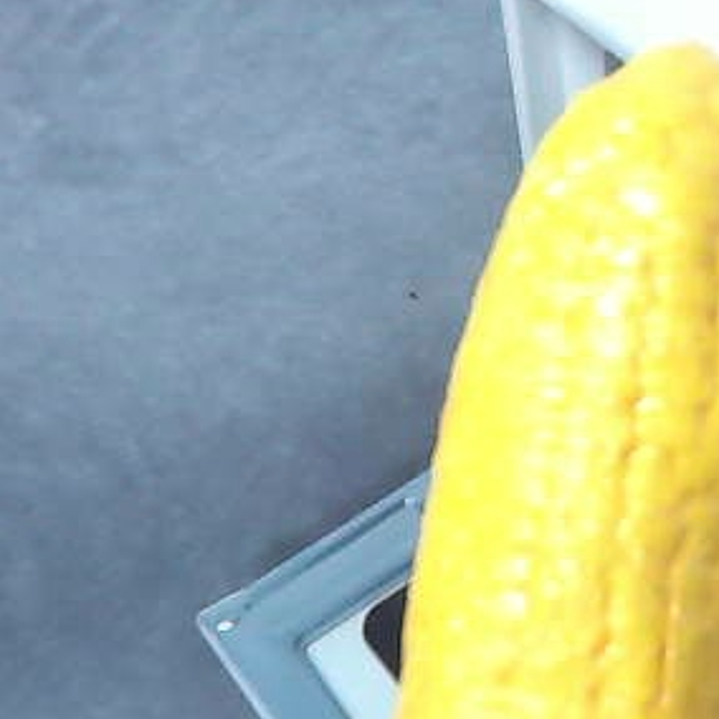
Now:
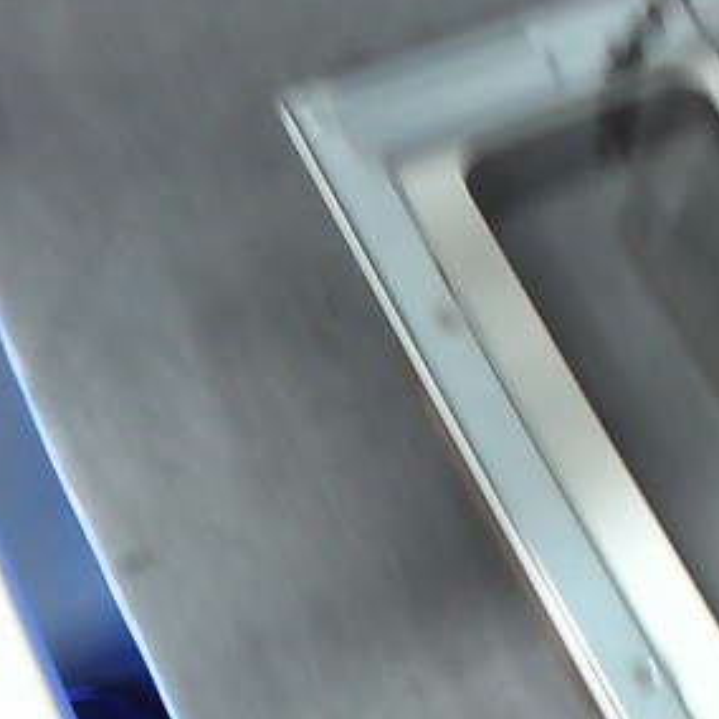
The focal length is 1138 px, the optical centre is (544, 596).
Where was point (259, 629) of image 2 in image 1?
out of view
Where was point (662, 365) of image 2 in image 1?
out of view
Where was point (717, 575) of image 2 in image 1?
out of view
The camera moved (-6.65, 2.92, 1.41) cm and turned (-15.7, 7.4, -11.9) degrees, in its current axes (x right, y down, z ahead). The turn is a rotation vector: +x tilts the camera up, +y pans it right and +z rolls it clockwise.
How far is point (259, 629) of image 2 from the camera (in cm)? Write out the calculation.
Match in image 1: out of view, so can't triangulate
Depth by eye ≈ 34.3 cm
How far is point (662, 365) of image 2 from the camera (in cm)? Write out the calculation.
Match in image 1: out of view, so can't triangulate
Depth by eye ≈ 38.1 cm
